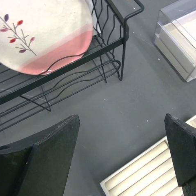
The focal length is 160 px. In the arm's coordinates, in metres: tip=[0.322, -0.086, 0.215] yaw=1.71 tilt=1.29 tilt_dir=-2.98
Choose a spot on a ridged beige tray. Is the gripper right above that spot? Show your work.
Ridged beige tray: at (159, 172)
Going straight down, the gripper lands at: (128, 146)
Error right in the image ≈ 0.059 m
Error up in the image ≈ -0.049 m
Image right, in the arm's axes = (cos(yaw), sin(yaw)) = (cos(1.71), sin(1.71)) = (-0.139, 0.990)
Image up, in the arm's axes = (-sin(yaw), cos(yaw)) = (-0.990, -0.139)
Move = error right * image right + error up * image up = 0.059 * (-0.139, 0.990) + (-0.049) * (-0.990, -0.139) = (0.040, 0.065) m
Goal = tip + move = (0.322, -0.086) + (0.040, 0.065) = (0.362, -0.021) m
Distance to move = sqrt(0.040^2 + 0.065^2) = 0.076 m
Lined up (within 0.02 m)? 0.076 >= 0.02, so no
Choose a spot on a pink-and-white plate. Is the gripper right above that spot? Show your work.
Pink-and-white plate: at (36, 33)
Going straight down, the gripper lands at: (128, 146)
Error right in the image ≈ -0.176 m
Error up in the image ≈ 0.200 m
Image right, in the arm's axes = (cos(yaw), sin(yaw)) = (cos(1.71), sin(1.71)) = (-0.139, 0.990)
Image up, in the arm's axes = (-sin(yaw), cos(yaw)) = (-0.990, -0.139)
Move = error right * image right + error up * image up = -0.176 * (-0.139, 0.990) + 0.200 * (-0.990, -0.139) = (-0.174, -0.202) m
Goal = tip + move = (0.322, -0.086) + (-0.174, -0.202) = (0.148, -0.288) m
Distance to move = sqrt((-0.174)^2 + (-0.202)^2) = 0.267 m
Lined up (within 0.02 m)? 0.267 >= 0.02, so no
